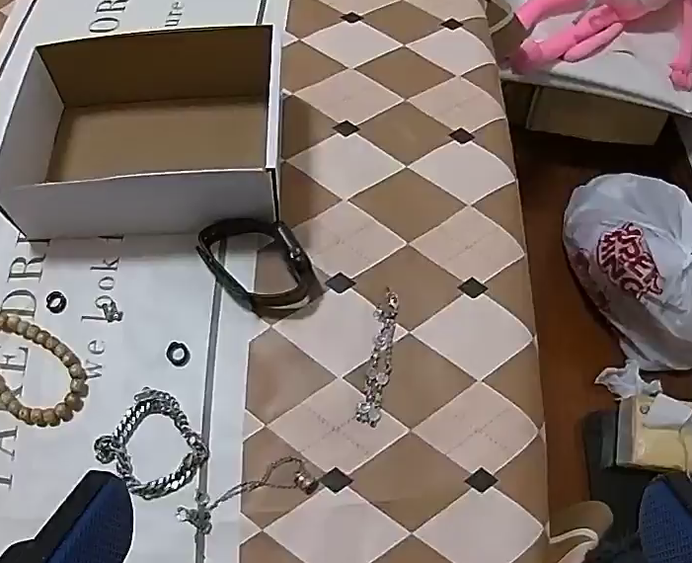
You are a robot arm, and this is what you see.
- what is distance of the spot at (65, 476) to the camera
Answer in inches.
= 12.7
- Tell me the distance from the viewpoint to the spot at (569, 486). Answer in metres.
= 0.760
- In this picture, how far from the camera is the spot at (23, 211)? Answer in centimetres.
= 34.7
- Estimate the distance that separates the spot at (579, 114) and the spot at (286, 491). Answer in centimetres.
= 75.3
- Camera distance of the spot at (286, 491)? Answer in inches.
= 12.9
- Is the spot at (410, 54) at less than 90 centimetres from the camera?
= yes
